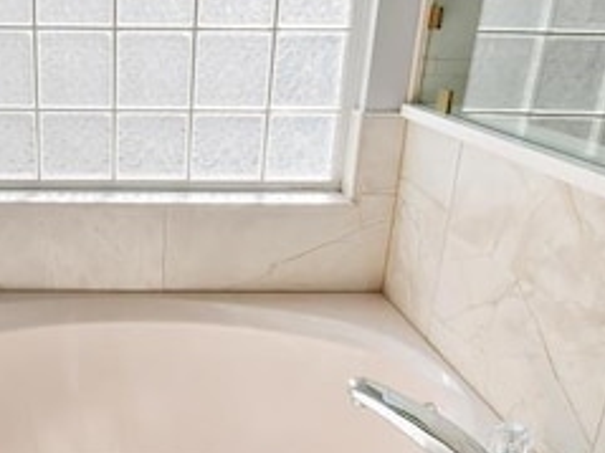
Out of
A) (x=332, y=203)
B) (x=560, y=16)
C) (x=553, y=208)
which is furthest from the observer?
(x=332, y=203)

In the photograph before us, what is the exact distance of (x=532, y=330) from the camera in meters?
1.41

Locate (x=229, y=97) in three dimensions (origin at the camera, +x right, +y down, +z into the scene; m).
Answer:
(-0.20, -0.32, 1.87)

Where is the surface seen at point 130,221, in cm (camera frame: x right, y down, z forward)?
(-43, -1, 179)

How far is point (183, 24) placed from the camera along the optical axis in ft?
5.88

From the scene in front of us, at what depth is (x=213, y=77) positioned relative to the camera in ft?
6.07

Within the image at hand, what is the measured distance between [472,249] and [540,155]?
0.95 ft

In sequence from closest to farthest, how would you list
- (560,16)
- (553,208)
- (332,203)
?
(553,208)
(560,16)
(332,203)

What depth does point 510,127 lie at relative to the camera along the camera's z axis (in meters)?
1.58

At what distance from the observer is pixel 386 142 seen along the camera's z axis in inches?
75.5

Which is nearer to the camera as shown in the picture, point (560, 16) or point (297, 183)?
point (560, 16)

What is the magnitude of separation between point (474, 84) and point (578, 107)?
1.14ft

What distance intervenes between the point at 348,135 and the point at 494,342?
0.67 metres

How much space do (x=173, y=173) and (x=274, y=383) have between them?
593mm

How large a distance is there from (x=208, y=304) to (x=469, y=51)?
2.70ft

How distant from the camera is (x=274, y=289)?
1.96 metres

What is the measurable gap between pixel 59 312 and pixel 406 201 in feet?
2.94

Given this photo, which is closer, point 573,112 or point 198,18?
point 573,112

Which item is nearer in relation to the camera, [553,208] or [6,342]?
[553,208]

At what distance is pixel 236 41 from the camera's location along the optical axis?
1.84m

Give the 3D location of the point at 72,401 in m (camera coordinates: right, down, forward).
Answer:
(-0.58, 0.44, 1.73)

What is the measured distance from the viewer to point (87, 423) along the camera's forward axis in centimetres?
175

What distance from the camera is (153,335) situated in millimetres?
1760
